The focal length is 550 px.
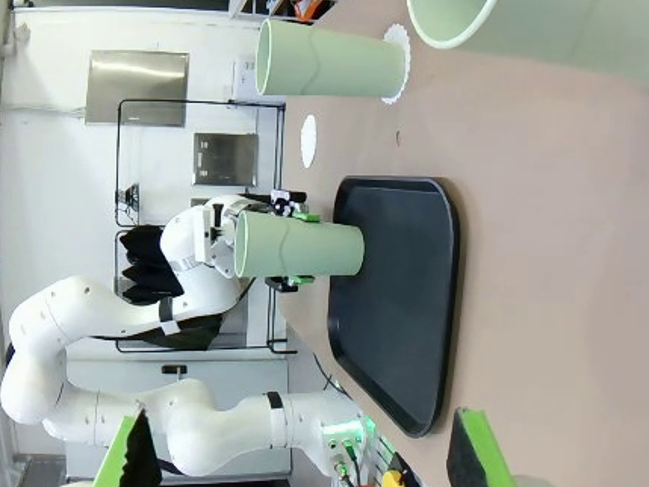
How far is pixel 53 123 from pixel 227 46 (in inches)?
59.69

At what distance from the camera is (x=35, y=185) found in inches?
151.83

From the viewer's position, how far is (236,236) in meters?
0.696

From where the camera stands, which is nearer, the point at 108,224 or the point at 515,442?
the point at 515,442

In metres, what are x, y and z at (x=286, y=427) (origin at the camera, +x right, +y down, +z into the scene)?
(-0.070, 0.353, 1.013)

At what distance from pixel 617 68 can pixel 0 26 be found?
14.535ft

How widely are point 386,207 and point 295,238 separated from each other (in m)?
0.124

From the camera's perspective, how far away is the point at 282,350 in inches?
180.90

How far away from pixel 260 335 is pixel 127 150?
74.25 inches

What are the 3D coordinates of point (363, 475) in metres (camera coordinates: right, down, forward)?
(0.081, 0.450, 1.000)

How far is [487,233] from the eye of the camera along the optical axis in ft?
1.476

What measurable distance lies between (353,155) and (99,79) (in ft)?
12.483

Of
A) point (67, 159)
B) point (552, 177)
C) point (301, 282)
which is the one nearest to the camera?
point (552, 177)

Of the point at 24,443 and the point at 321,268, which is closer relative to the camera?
the point at 321,268

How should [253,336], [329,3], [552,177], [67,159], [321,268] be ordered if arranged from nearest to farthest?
[552,177] → [321,268] → [329,3] → [67,159] → [253,336]

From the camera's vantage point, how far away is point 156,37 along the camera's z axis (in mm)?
4015

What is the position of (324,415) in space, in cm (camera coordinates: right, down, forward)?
(0.2, 33.4, 103.4)

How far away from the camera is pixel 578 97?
1.115 ft

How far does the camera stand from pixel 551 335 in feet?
1.201

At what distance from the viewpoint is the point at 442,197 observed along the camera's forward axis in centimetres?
49.4

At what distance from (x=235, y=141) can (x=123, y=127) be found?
0.904 meters

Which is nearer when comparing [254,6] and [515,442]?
[515,442]

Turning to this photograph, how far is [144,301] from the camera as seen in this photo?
13.042ft
